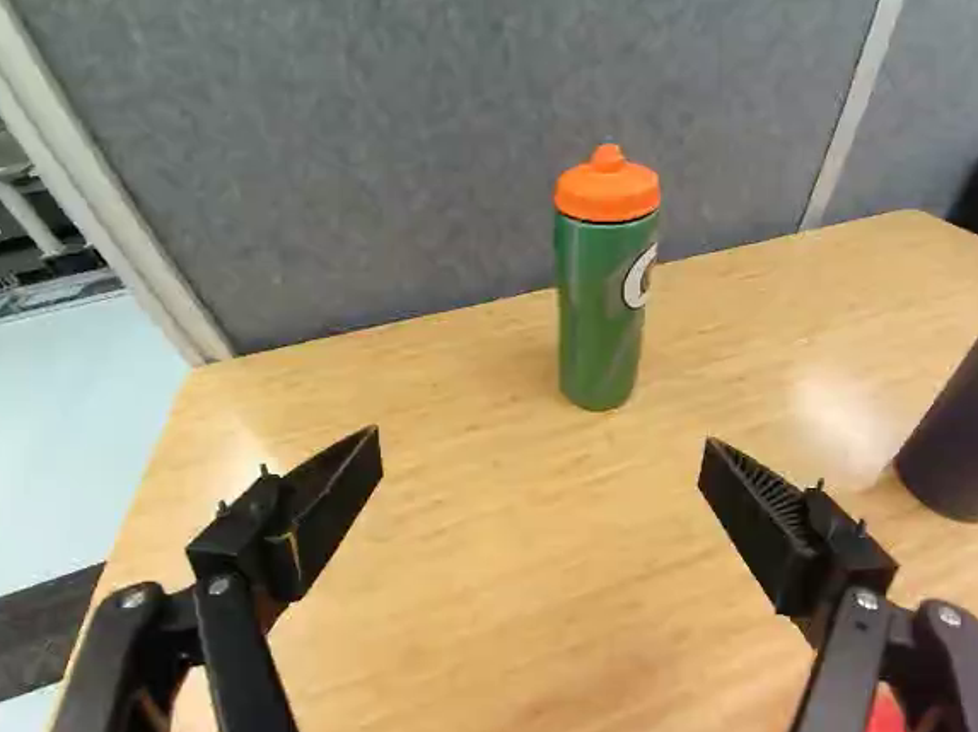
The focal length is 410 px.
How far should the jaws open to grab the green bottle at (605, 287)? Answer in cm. roughly 6.6 centimetres
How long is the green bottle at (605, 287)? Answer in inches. roughly 8.6 inches
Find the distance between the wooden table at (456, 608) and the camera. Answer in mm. roughly 263 millimetres
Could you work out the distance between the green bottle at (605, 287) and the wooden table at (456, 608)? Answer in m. roughly 0.237 metres
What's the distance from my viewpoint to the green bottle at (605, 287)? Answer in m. roughly 0.286 metres
